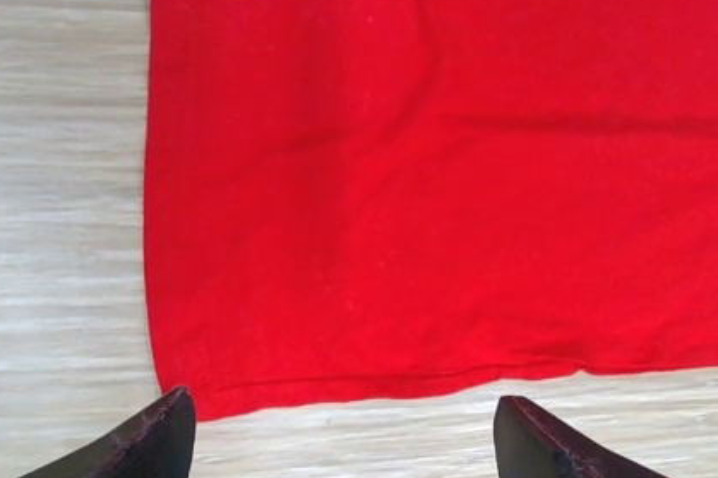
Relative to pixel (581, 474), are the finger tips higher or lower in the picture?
higher
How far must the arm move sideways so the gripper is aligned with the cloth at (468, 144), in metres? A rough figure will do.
right 0.05 m
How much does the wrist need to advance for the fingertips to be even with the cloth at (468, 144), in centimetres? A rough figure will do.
16 cm
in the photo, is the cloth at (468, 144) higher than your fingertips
yes
